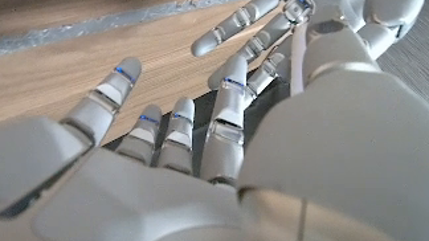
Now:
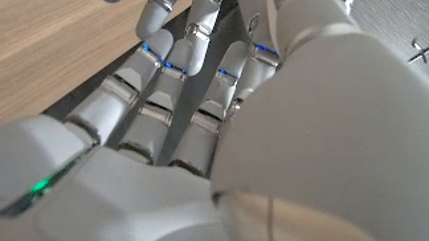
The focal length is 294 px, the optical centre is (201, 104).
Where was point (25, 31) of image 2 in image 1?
[106, 71]
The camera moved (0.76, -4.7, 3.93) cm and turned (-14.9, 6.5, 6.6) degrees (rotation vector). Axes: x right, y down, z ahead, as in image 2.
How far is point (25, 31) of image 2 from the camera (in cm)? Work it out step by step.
Match in image 1: (106, 71)
Lens distortion: small, but non-square pixels can throw off triangulation
Estimated depth ≈ 29.8 cm
